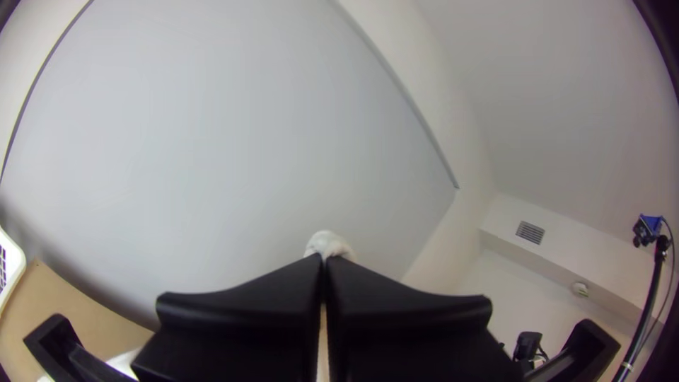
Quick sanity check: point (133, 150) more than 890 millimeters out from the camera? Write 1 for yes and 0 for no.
0

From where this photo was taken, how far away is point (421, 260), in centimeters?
Somewhere near 131.2 centimeters.

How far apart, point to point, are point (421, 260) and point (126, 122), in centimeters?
They're about 151.6 centimeters apart.

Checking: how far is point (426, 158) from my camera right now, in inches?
43.7 inches or so.

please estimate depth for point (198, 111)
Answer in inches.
I'd estimate 24.3 inches.

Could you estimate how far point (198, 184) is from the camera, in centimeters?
Estimated at 66.5 centimeters.

